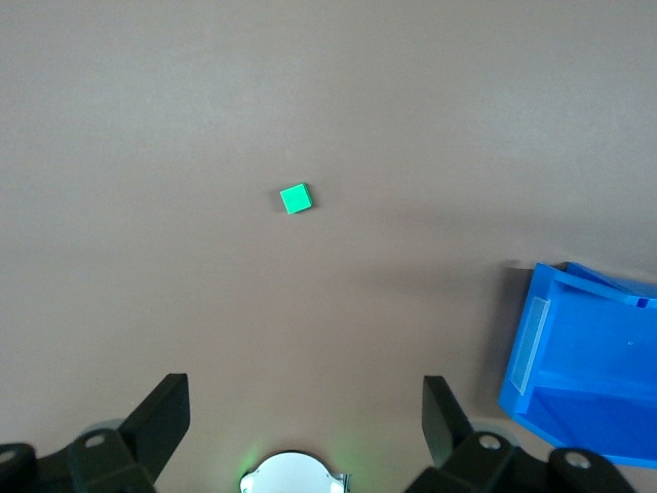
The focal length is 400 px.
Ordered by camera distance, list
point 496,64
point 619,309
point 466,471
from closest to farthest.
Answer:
point 466,471 < point 496,64 < point 619,309

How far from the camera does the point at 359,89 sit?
55.3 centimetres

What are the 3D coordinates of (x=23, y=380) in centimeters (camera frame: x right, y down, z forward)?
(-52.0, 21.8, 66.5)

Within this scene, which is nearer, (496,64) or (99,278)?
(496,64)

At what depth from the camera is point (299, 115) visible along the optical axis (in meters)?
0.561

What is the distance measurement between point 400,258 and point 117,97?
1.543ft

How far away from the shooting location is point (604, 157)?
0.567 m

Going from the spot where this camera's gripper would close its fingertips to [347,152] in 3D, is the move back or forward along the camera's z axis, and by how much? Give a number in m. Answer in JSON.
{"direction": "forward", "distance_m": 0.407}

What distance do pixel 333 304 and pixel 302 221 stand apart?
138 millimetres

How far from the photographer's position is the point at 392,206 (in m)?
0.587

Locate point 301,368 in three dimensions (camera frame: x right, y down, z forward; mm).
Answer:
(-50, 191, 649)

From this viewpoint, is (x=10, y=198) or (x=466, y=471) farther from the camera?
(x=10, y=198)

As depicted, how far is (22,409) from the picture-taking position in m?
0.677

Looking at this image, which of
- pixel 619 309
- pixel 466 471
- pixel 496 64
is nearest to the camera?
pixel 466 471

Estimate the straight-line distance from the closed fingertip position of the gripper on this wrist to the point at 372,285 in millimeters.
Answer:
455

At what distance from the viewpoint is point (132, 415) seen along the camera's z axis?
118mm

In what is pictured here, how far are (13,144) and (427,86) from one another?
0.602 metres

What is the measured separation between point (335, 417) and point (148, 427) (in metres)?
0.599

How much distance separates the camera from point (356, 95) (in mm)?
554

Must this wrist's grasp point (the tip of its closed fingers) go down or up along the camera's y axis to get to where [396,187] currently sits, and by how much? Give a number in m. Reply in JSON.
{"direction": "up", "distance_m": 0.155}

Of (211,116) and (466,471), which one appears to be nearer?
(466,471)

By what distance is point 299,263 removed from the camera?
60.8 centimetres

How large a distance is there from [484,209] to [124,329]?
1.945 feet

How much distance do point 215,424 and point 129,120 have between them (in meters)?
0.505

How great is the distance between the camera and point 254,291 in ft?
2.035

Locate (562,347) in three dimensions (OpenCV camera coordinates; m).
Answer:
(0.369, 0.155, 0.633)

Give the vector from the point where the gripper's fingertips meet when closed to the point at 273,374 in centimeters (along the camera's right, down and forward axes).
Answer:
(-8.5, 14.0, 48.8)
